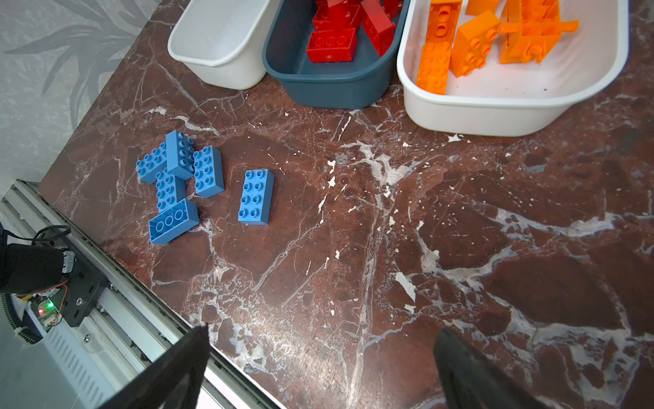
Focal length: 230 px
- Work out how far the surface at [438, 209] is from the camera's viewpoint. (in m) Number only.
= 0.237
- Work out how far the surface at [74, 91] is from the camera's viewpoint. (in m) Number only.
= 0.538
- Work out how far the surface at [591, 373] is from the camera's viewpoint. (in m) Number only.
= 0.173
